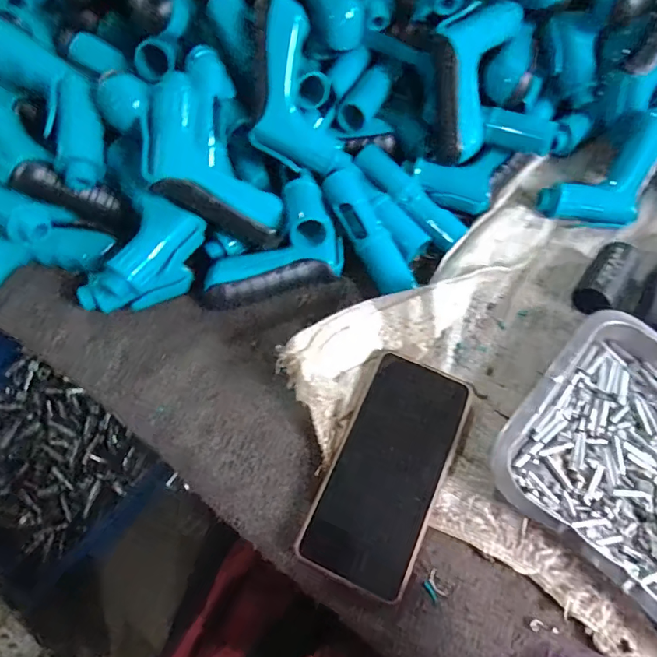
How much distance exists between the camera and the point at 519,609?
31.4cm

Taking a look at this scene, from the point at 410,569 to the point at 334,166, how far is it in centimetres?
30.9

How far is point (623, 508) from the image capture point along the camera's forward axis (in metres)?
0.34

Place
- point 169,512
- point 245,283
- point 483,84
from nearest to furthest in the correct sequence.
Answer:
point 245,283, point 483,84, point 169,512

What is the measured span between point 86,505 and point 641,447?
0.76 meters

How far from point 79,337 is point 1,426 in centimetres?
55.3

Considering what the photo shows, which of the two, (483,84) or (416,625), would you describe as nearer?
(416,625)

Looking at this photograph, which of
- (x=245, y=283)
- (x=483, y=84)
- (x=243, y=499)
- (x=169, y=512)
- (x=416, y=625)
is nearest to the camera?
(x=416, y=625)

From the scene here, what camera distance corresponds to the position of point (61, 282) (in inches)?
15.54

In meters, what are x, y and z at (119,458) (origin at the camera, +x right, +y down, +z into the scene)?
(-0.345, 0.214, 0.797)

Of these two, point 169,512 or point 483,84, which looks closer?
point 483,84

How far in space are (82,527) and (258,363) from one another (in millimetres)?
564

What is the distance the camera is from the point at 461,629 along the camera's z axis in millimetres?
308

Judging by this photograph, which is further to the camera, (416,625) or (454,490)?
(454,490)

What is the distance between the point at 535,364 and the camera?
0.40 m

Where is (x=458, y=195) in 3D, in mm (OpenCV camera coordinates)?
(120, -122, 442)

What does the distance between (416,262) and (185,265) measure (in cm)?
20.1

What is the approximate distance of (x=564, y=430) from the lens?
1.180 feet

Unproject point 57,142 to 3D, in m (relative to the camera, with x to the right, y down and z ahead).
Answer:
(-0.204, -0.140, 0.363)

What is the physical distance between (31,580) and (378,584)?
2.083 feet

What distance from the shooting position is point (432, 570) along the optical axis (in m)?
0.32

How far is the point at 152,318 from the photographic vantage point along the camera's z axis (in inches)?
15.51

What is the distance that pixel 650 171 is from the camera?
43.7cm
